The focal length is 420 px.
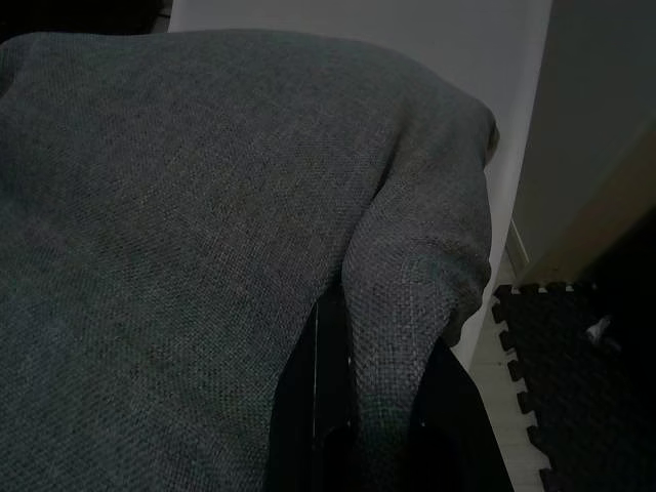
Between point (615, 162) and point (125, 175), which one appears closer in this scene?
point (125, 175)

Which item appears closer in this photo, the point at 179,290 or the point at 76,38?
the point at 179,290

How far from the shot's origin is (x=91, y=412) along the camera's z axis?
0.258ft

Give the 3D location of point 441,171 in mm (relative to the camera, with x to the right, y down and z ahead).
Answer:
(33, -20, 122)

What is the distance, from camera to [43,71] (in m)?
0.124

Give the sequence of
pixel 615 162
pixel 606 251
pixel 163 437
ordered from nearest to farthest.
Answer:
pixel 163 437, pixel 615 162, pixel 606 251

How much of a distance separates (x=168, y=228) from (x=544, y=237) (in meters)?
0.821

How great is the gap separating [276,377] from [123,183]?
0.209ft

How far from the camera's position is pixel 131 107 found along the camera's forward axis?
0.394ft

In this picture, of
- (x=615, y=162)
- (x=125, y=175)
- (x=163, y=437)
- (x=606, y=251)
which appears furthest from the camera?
(x=606, y=251)

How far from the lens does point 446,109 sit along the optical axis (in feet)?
0.470

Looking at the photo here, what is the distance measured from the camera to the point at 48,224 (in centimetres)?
10.7

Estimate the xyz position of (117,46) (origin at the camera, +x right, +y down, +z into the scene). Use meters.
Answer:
(-0.068, -0.062, 0.134)

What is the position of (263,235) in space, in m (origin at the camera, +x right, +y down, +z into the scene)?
(-0.016, -0.001, 0.103)

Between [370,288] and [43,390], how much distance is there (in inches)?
2.63

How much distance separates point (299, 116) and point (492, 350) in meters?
0.807

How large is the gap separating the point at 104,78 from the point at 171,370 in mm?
92

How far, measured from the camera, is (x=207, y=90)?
12.4cm

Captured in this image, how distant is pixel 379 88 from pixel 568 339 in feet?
2.769

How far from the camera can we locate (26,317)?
0.303 ft

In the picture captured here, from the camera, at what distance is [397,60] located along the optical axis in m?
0.153

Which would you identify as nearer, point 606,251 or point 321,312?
point 321,312

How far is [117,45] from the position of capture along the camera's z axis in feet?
0.440
